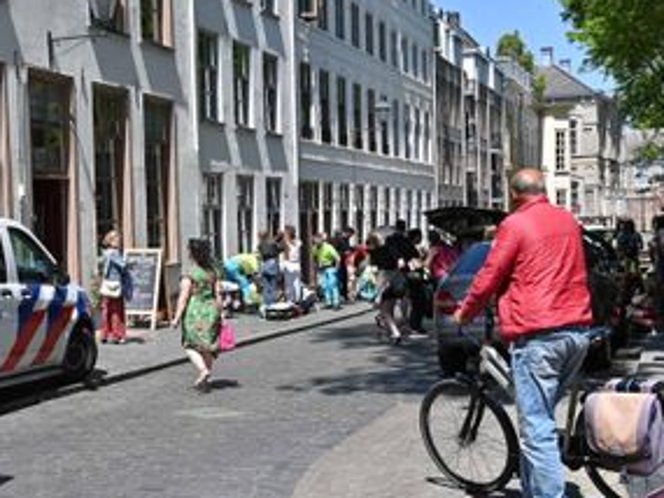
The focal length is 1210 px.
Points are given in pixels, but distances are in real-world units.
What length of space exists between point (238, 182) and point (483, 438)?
68.4 feet

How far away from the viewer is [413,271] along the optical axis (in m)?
19.9

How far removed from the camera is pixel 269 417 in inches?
408

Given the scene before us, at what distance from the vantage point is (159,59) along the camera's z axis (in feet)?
73.9

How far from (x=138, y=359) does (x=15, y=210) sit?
11.1 feet

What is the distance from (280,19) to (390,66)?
1339 centimetres

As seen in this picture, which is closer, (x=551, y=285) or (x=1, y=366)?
(x=551, y=285)

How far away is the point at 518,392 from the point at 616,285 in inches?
387

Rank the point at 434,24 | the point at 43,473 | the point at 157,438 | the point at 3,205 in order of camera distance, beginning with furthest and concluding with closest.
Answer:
1. the point at 434,24
2. the point at 3,205
3. the point at 157,438
4. the point at 43,473

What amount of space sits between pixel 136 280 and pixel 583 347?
14193mm

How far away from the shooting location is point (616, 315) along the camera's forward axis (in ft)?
51.8

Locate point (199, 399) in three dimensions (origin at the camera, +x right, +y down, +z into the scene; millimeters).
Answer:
(-1296, 1461, 11696)

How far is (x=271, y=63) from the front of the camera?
30.2m

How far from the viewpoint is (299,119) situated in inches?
1276

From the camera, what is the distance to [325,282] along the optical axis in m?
25.9

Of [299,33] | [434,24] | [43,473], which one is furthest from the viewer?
[434,24]

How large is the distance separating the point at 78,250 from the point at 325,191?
16254 mm

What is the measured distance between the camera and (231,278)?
24.0 m

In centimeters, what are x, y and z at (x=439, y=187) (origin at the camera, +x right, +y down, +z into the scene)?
(454, -265, 5293)

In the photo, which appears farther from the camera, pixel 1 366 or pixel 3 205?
pixel 3 205

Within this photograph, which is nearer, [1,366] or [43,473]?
[43,473]

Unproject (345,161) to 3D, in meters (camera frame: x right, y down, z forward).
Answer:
(0.38, -2.63, 36.78)

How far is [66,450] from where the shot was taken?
877cm
